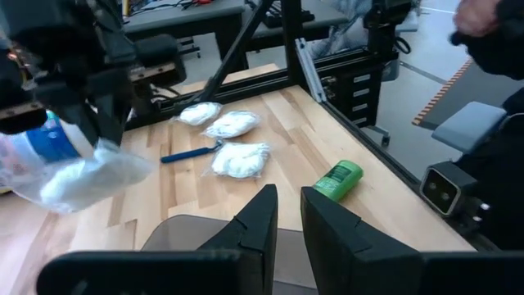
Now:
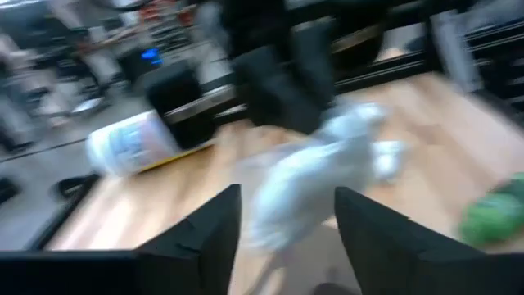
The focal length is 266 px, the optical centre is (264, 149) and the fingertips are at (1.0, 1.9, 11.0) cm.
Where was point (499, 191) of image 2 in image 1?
[327, 175]
